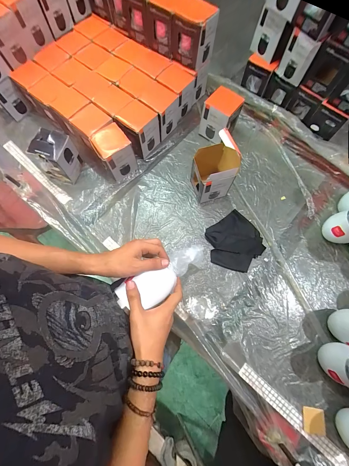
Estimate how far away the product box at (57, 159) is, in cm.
62.6
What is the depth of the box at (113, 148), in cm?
63.2
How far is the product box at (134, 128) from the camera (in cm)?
66.1
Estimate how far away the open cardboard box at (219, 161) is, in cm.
57.3
